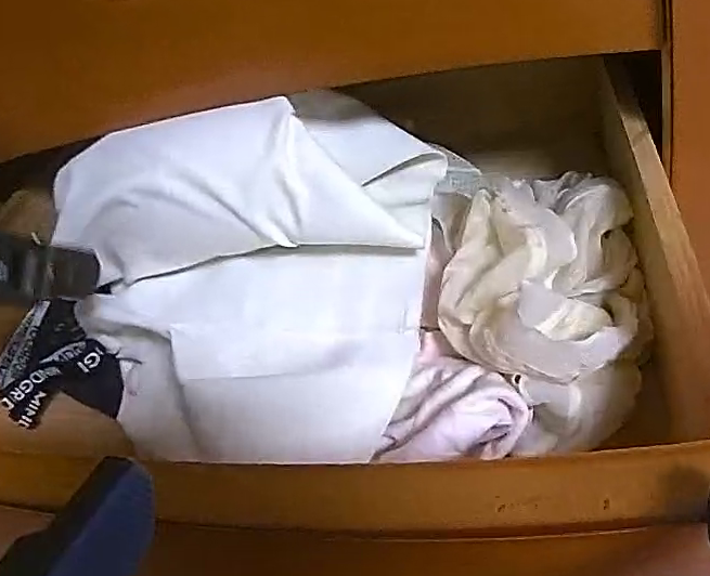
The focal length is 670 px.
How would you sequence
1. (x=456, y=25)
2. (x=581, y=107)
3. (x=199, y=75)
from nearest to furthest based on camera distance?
1. (x=456, y=25)
2. (x=199, y=75)
3. (x=581, y=107)

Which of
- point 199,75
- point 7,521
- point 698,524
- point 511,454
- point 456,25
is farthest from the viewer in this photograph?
point 199,75

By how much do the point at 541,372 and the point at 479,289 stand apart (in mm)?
41

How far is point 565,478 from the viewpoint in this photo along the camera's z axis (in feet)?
0.403

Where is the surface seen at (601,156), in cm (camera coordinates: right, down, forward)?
(14.3, -7.7, 36.6)

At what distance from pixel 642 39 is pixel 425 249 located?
0.127 metres

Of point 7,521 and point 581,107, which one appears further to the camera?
point 581,107

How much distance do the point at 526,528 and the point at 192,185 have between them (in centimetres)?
19.7

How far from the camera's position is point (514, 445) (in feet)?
0.728

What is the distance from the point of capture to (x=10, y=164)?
382mm

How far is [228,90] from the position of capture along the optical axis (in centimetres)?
28.8

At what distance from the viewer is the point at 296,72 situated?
0.908ft

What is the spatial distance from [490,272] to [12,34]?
253 mm

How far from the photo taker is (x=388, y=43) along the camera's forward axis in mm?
261

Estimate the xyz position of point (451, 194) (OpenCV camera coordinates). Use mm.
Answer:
(43, -42, 297)

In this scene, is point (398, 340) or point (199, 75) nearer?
point (398, 340)

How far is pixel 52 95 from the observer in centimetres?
30.3

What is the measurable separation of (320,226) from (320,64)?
2.75 inches

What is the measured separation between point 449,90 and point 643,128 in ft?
0.500

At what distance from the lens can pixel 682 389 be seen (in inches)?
7.57

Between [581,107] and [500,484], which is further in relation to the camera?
[581,107]

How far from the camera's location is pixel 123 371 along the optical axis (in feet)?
0.954

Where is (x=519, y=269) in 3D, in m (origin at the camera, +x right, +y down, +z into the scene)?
(0.060, -0.007, 0.238)
